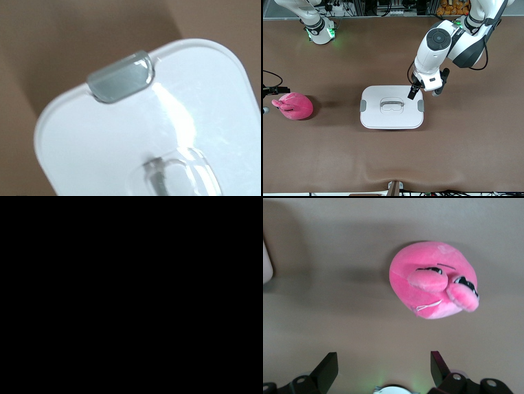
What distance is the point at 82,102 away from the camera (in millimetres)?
264

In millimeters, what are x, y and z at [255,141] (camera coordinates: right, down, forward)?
(136, 47, 290)

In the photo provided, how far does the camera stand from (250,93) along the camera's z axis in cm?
28.1

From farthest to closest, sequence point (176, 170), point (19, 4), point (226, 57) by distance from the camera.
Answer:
1. point (19, 4)
2. point (176, 170)
3. point (226, 57)

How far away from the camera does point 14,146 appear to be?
1.376ft

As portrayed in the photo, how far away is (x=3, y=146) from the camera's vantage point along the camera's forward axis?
418 mm

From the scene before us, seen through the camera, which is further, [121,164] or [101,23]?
[101,23]

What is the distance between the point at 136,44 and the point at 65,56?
109 millimetres

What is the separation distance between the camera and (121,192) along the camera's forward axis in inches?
11.43

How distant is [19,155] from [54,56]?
172mm

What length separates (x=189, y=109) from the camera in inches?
10.83

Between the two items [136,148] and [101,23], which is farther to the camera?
[101,23]

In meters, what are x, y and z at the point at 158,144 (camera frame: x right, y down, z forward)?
(0.029, 0.049, 0.281)

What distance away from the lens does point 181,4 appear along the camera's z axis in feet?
1.32

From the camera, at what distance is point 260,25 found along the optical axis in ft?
1.36

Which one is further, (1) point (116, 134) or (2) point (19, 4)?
(2) point (19, 4)

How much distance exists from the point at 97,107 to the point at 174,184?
0.399 feet

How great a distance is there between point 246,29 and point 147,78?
238 millimetres

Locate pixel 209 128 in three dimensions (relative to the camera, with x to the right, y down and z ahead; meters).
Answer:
(0.083, 0.032, 0.281)

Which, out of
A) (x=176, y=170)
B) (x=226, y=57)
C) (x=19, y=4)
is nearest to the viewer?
(x=226, y=57)

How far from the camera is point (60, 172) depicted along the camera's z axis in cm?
27.9

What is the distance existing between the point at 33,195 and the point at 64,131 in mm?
233

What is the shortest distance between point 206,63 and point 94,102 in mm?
117
